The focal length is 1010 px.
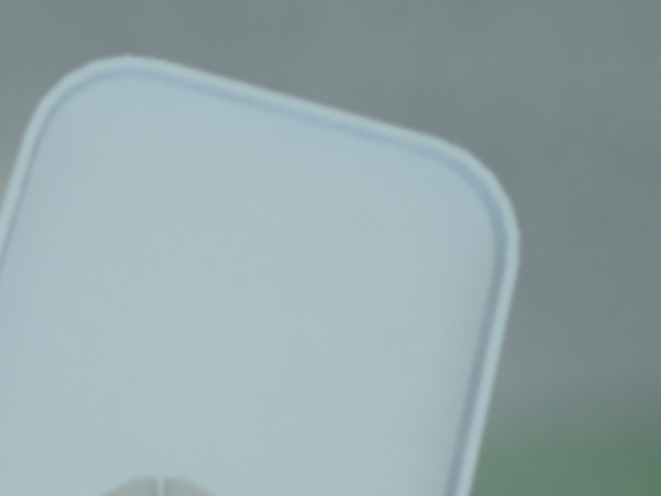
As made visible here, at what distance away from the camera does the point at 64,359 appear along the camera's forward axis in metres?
0.27

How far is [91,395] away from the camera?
27.1cm

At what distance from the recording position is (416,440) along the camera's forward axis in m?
0.29

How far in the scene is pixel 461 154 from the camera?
0.29m

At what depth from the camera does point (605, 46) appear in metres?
0.32

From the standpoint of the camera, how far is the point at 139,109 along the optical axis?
0.936ft

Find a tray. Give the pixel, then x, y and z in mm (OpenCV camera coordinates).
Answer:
(223, 341), at (-30, 26, 281)

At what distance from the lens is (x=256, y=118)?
292 millimetres

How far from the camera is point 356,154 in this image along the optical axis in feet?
0.97
